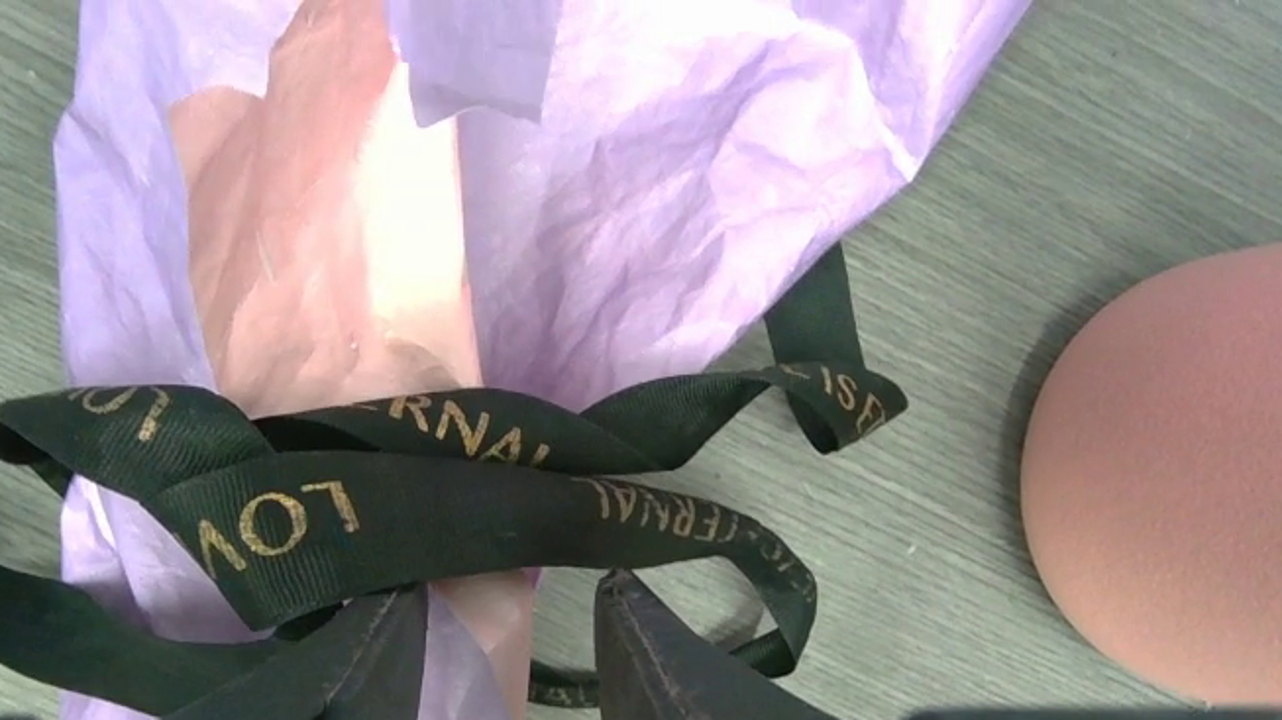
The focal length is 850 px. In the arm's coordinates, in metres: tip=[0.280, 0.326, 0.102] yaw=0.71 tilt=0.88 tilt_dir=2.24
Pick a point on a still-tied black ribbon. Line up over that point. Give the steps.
Still-tied black ribbon: pixel (332, 505)
Where the gripper would land: (503, 580)
Offset right in the image ≈ -0.027 m
Offset up in the image ≈ 0.015 m
Image right, in the arm's axes = (cos(yaw), sin(yaw)) = (cos(0.71), sin(0.71)) = (0.758, 0.652)
Image up, in the arm's axes = (-sin(yaw), cos(yaw)) = (-0.652, 0.758)
Move = offset right × image right + offset up × image up = -0.027 × (0.758, 0.652) + 0.015 × (-0.652, 0.758) = (-0.030, -0.006) m
Target = tip + move = (0.280, 0.326) + (-0.030, -0.006) = (0.250, 0.320) m
Distance to move = √((-0.030)² + (-0.006)²) = 0.031 m
Already lined up (within 0.02 m)? 0.031 ≥ 0.02, so no
